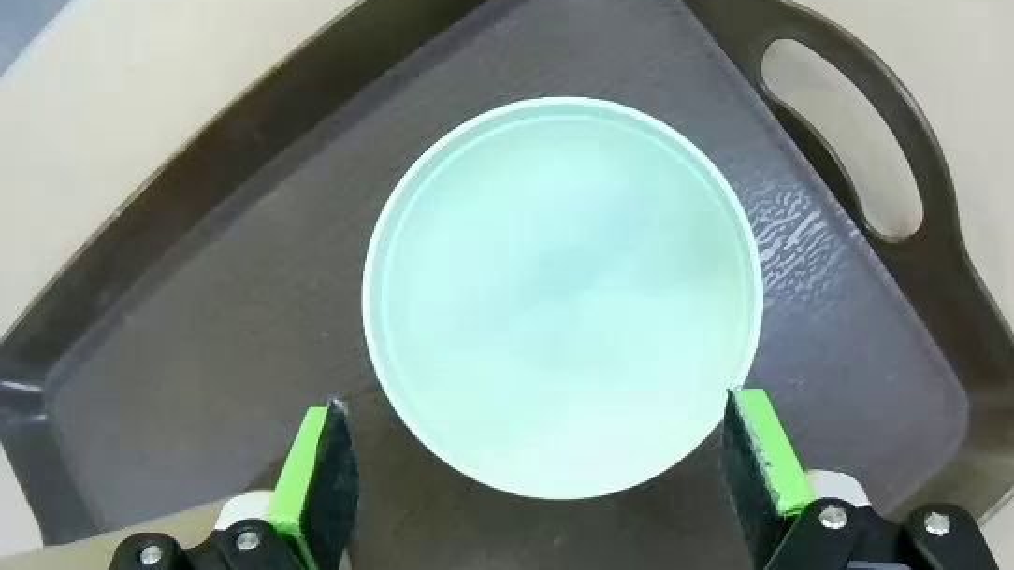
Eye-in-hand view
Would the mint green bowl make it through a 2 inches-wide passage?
No

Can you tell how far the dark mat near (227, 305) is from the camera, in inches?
Roughly 9.9 inches

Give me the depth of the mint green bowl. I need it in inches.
Roughly 7.7 inches

